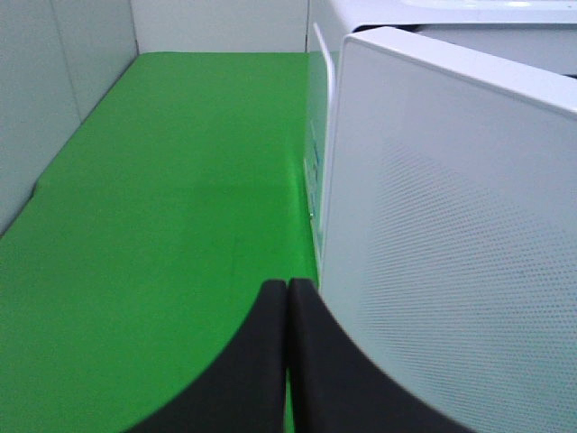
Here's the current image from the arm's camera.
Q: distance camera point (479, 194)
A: approximately 7.8 in
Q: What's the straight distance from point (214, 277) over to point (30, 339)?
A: approximately 6.7 in
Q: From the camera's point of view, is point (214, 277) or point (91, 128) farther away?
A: point (91, 128)
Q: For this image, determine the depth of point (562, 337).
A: approximately 7.2 in
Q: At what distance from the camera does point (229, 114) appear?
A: approximately 31.7 in
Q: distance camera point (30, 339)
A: approximately 15.7 in
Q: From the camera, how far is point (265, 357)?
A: approximately 3.1 in
